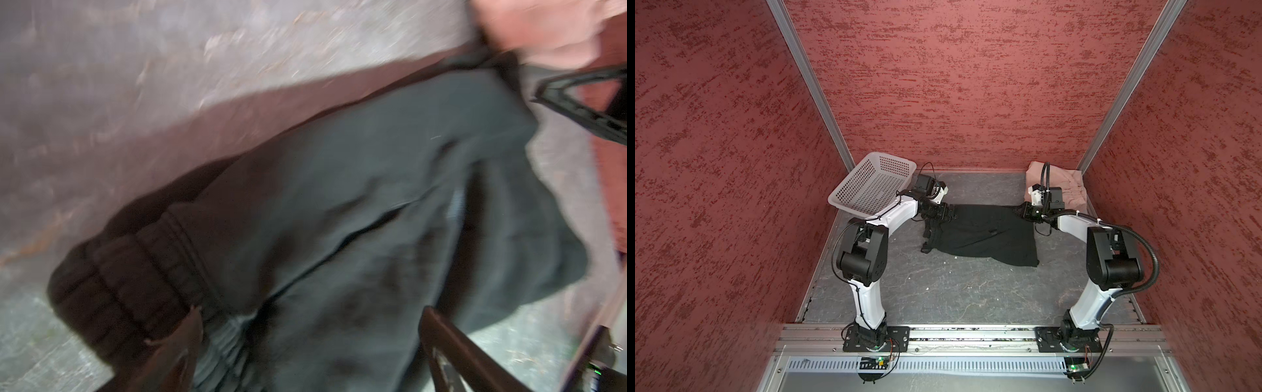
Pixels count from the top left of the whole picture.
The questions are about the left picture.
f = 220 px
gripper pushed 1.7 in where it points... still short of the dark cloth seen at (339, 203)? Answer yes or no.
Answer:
yes
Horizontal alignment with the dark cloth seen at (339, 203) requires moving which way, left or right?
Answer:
right
